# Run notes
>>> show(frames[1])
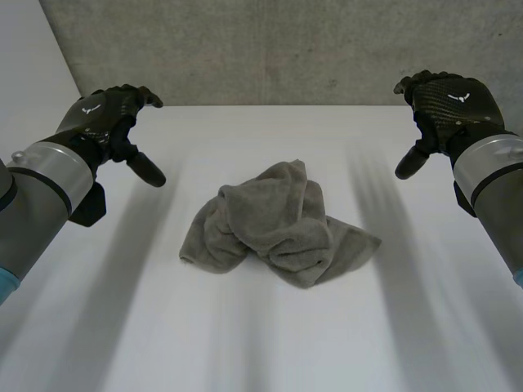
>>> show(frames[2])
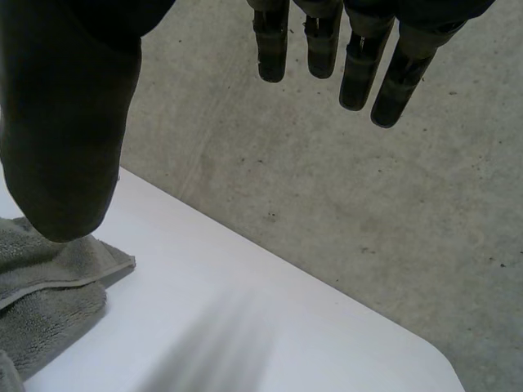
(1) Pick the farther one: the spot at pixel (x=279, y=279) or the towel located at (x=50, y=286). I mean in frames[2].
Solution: The spot at pixel (x=279, y=279).
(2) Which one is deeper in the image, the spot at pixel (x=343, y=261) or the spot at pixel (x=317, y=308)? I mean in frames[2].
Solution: The spot at pixel (x=343, y=261).
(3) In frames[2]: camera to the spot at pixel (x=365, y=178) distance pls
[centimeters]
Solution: Roughly 64.2 cm.
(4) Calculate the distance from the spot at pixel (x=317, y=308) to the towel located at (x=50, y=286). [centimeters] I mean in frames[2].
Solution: Roughly 42.0 cm.
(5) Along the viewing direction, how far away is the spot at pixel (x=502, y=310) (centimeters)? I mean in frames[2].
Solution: Roughly 61.8 cm.
